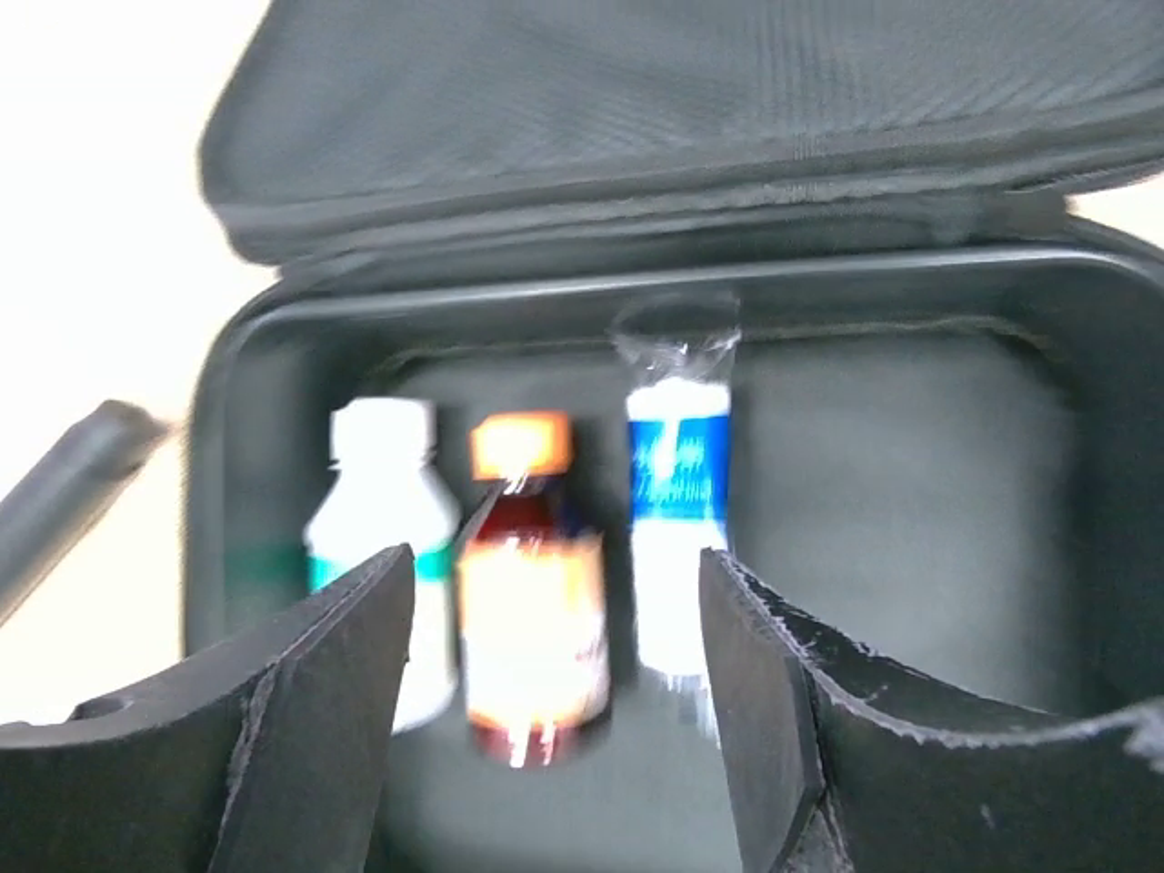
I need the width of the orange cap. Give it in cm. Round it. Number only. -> 2
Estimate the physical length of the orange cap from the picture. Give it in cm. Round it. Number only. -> 3
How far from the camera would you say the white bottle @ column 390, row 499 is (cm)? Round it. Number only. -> 22
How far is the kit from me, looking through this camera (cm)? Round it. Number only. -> 16
